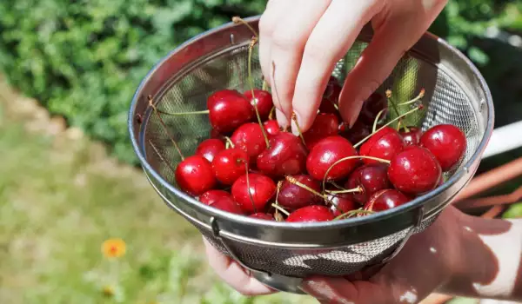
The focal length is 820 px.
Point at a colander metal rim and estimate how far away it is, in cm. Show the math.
Location: (305, 224)
Edges: (133, 146), (480, 154)
Apparent span = √((480 − 133)² + (154 − 146)²) = 347 px
True span ≈ 14.8 cm
Depth = focal length × true span / apparent span = 820 × 14.8 / 347 = 35.0 cm
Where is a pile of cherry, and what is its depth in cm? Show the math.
Location: (314, 161)
Edges: (176, 168), (460, 158)
Apparent span = √((460 − 176)² + (168 − 158)²) = 284 px
True span ≈ 14.4 cm
Depth = focal length × true span / apparent span = 820 × 14.4 / 284 = 41.6 cm
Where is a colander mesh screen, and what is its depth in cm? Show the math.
Location: (233, 76)
Edges: (144, 141), (476, 143)
Apparent span = √((476 − 144)² + (143 − 141)²) = 332 px
True span ≈ 18.3 cm
Depth = focal length × true span / apparent span = 820 × 18.3 / 332 = 45.2 cm
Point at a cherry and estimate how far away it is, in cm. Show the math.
Location: (414, 170)
Edges: (388, 170), (441, 171)
Apparent span = √((441 − 388)² + (171 − 170)²) = 53 px
True span ≈ 2.5 cm
Depth = focal length × true span / apparent span = 820 × 2.5 / 53 = 38.7 cm
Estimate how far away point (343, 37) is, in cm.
36.1
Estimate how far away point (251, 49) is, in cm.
46.9
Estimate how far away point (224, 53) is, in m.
0.470
